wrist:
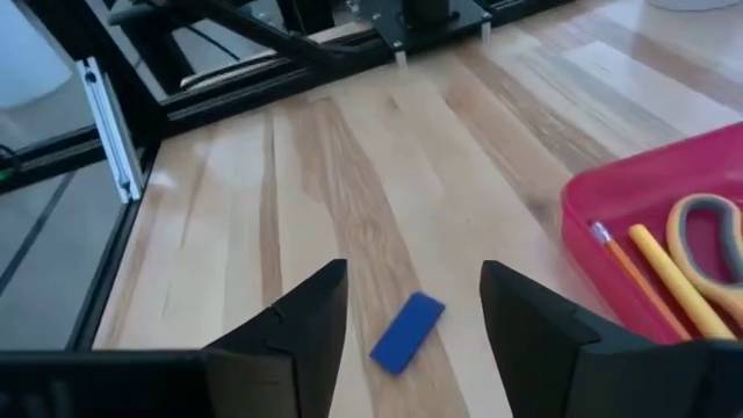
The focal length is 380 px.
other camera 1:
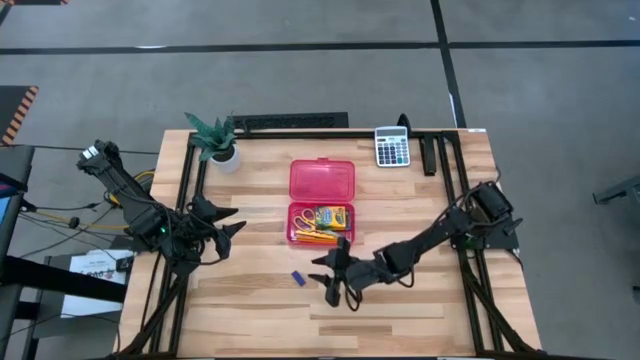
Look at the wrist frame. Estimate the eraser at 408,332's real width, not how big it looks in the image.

0.9 inches

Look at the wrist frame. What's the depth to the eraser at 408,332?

8.6 inches

